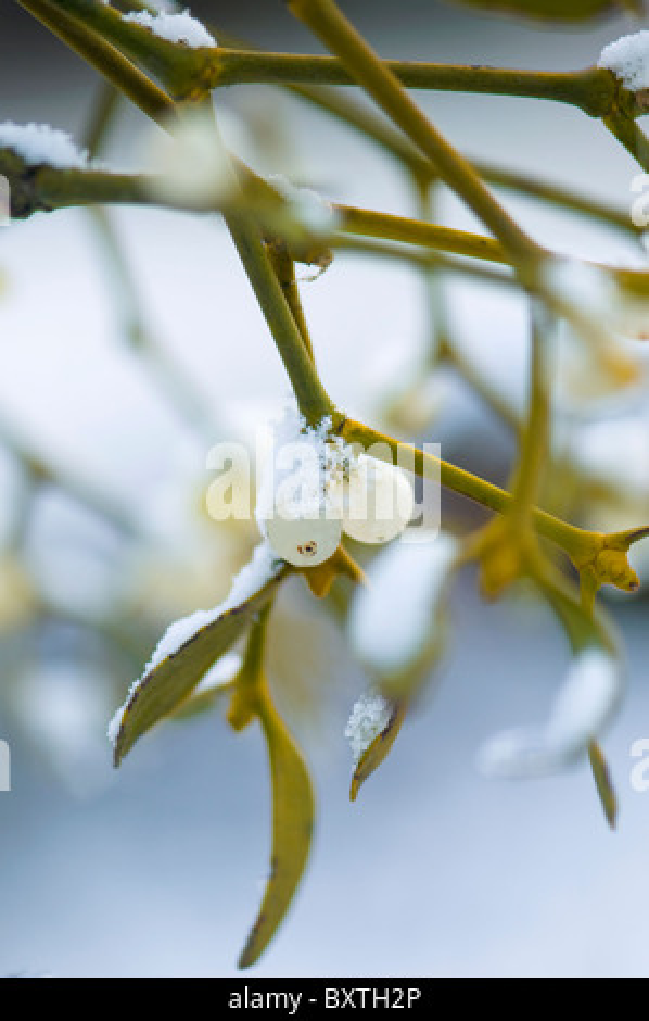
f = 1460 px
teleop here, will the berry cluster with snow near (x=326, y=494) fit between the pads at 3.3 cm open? Yes.
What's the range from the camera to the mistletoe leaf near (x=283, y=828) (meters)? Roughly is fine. 0.18
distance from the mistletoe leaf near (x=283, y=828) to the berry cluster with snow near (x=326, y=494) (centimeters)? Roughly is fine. 5
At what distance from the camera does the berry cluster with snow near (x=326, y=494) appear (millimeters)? 158
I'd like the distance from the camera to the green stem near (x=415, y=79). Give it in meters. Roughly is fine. 0.15
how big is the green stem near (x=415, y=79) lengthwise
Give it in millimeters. 44
